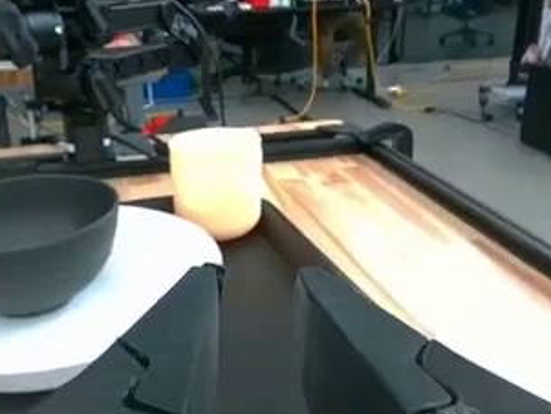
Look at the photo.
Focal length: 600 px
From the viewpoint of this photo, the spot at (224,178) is 21 inches away.
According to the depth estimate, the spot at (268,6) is 139 inches from the camera.
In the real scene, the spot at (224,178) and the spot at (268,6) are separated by 126 inches, point to point.
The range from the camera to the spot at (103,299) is 17 inches.
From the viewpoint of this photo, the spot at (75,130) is 28 inches away.
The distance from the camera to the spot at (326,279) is 4 inches.
